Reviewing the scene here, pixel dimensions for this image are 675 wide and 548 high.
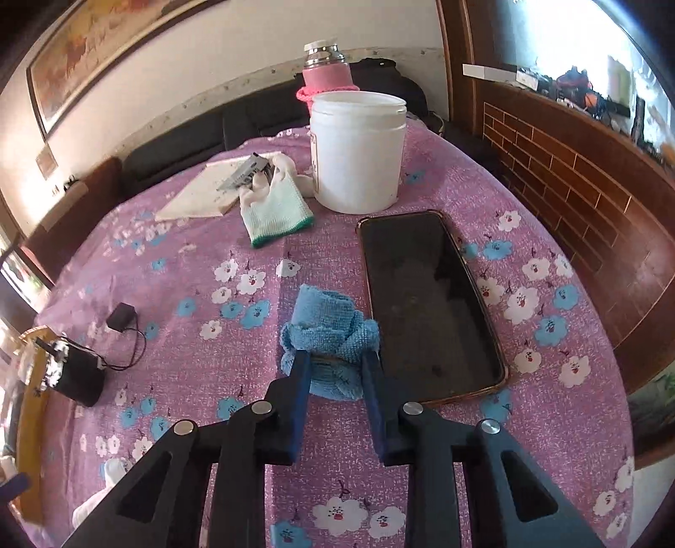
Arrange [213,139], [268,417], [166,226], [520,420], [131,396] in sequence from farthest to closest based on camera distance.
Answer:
1. [213,139]
2. [166,226]
3. [131,396]
4. [520,420]
5. [268,417]

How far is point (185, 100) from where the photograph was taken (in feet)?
3.491

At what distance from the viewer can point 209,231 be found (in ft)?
0.919

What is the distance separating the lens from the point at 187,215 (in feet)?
1.076

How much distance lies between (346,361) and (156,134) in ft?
6.217

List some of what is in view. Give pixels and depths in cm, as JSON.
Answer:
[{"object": "blue towel", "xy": [329, 333], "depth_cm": 11.7}]

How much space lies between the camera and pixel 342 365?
11.6cm

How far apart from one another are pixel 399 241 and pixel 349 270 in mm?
45

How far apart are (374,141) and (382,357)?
158mm

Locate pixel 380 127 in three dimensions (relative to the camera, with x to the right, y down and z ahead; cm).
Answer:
(3.6, -12.6, 16.8)

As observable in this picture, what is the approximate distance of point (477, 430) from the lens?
60 mm

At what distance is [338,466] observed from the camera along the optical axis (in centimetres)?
11.2

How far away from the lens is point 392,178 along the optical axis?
0.692ft

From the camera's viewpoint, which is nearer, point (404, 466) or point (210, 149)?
point (404, 466)

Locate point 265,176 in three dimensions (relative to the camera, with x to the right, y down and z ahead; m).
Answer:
(-0.093, -0.156, 0.321)

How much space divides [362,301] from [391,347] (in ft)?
0.139

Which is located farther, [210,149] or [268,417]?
[210,149]

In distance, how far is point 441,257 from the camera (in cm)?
17.5
